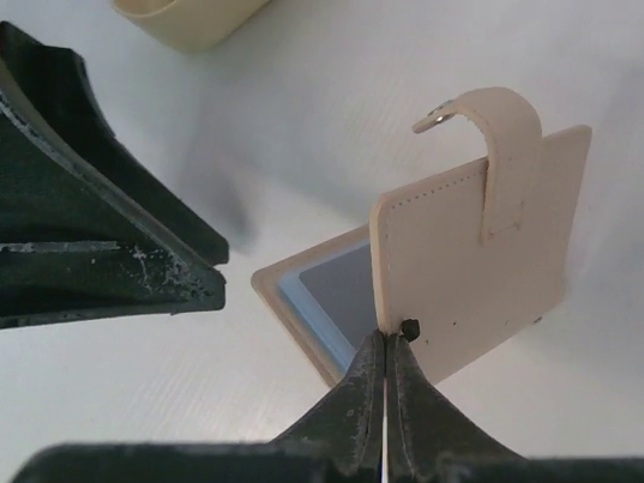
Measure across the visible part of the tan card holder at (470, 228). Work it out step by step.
True span ≈ 11.4 cm
Edge pixels: (318, 370), (580, 126)
Apparent span = sqrt((580 - 318)^2 + (370 - 126)^2) = 358 px
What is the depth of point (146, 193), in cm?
25.0
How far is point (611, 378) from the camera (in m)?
0.22
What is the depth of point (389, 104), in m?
0.27
